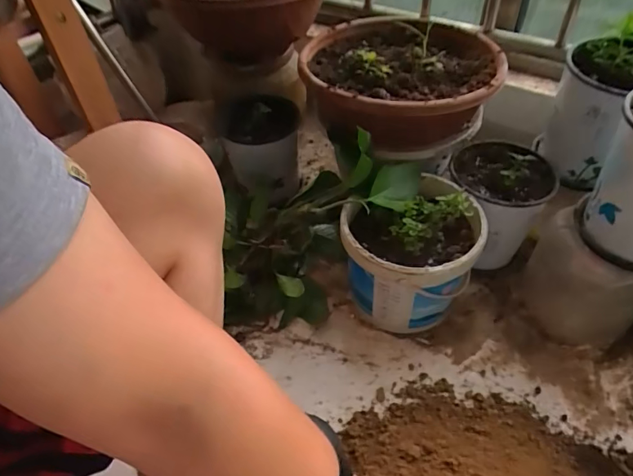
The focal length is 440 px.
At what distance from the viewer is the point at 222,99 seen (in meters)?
0.910

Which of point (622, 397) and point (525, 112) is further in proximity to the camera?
point (525, 112)

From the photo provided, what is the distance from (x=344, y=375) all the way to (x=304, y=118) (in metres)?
0.608

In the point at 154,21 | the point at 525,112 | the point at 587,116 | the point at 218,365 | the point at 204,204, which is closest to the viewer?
the point at 218,365

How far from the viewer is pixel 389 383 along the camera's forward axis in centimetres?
66.2

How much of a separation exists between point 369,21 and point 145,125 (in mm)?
627

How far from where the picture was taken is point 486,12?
3.048 feet

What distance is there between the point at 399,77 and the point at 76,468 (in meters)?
0.670

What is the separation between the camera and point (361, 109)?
665 mm

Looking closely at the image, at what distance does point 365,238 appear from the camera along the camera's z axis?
65.0 cm

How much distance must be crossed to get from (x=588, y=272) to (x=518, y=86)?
0.417 metres

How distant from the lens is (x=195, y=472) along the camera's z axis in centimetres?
24.0

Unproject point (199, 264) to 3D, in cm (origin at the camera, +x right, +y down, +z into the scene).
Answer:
(-10.4, 2.3, 39.0)

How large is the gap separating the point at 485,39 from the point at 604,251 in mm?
433

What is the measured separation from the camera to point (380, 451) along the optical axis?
565 mm

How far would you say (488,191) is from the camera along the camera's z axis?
69.3 cm

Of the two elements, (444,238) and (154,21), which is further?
(154,21)

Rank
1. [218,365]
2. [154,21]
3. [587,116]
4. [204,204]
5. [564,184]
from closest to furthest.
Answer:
[218,365] → [204,204] → [587,116] → [564,184] → [154,21]

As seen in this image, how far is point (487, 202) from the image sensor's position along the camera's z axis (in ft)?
2.154

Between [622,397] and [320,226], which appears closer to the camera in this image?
[622,397]

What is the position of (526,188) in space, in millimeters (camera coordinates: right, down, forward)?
(321, -75, 676)

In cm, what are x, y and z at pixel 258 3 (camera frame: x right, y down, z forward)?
(-9.9, -40.3, 76.0)

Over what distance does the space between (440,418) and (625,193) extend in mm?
369
